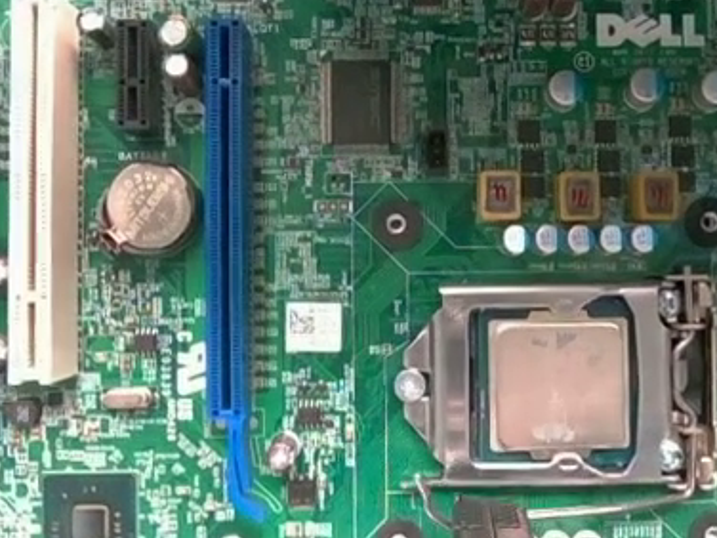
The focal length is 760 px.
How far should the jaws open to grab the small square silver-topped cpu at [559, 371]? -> Roughly 3.2 cm
